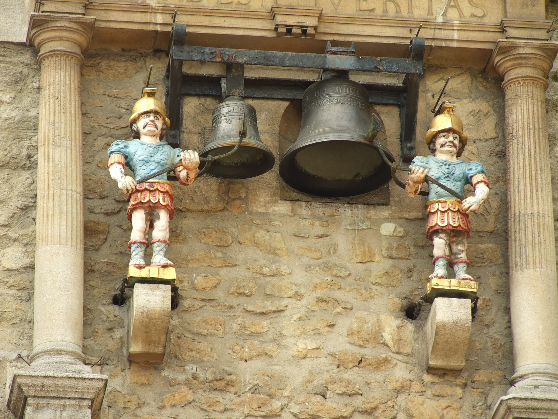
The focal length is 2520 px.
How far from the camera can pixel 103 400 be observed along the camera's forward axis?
43.4 feet

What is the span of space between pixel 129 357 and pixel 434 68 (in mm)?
3402

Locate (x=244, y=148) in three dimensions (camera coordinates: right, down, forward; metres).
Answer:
(-0.20, -0.34, 14.20)

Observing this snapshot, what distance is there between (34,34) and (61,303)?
2.26m

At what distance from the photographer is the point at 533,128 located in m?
15.0

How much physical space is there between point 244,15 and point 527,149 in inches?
74.8

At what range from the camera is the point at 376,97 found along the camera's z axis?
1533 cm

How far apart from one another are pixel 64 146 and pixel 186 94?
3.91ft

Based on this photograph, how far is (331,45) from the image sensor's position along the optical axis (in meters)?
15.3

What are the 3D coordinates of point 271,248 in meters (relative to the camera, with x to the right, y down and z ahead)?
(-0.05, 0.23, 14.49)

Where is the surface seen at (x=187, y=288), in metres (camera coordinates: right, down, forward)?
(-0.51, 0.44, 14.12)

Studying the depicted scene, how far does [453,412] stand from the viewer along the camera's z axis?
538 inches

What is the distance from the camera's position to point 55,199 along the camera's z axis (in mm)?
13781

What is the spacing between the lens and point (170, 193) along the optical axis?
13711 mm

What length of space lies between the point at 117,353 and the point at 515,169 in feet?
9.01

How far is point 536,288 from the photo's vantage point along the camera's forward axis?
14000 millimetres

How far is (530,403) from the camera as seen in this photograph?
12.8 metres

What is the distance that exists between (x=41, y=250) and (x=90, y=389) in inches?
54.0
